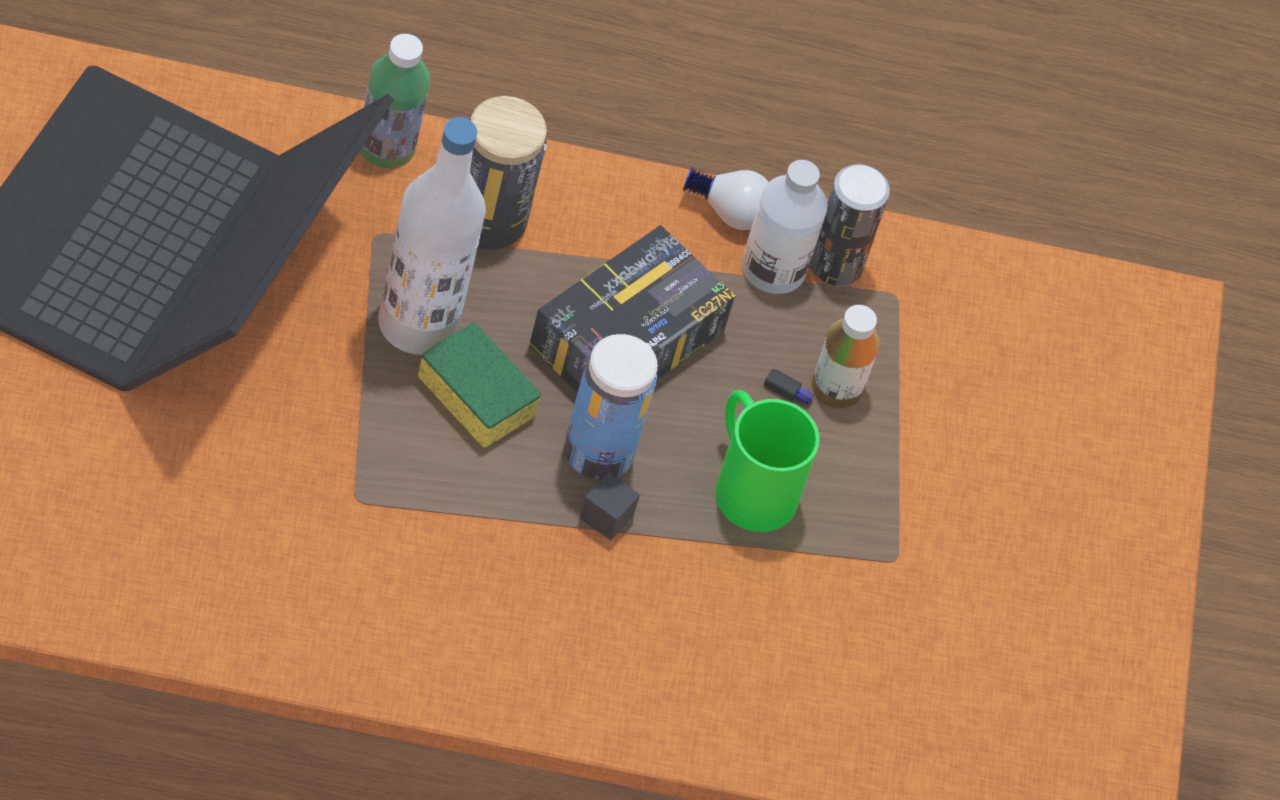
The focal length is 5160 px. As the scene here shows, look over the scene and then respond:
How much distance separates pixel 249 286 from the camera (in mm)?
4647

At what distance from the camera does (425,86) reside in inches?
191.33

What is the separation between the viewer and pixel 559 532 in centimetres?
474.2

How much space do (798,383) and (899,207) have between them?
1126 millimetres

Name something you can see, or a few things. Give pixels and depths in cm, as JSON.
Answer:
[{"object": "bottle", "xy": [785, 230], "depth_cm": 484.5}]

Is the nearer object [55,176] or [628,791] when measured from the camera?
[55,176]

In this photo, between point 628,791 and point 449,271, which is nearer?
point 449,271

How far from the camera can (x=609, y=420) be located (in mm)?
4691

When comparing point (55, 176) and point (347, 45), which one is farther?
point (347, 45)

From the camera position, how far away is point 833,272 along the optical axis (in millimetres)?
4923

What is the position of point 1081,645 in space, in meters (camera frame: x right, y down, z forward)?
(0.407, 0.227, 4.765)

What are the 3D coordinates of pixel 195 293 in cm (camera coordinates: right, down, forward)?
(-41.1, -9.8, 477.6)

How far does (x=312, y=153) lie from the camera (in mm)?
4819

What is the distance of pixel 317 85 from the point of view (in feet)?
19.417

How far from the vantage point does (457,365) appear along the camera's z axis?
188.10 inches

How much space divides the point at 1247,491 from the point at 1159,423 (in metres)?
0.916

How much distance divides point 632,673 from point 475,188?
0.461 m

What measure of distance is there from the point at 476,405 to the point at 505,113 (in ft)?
0.910
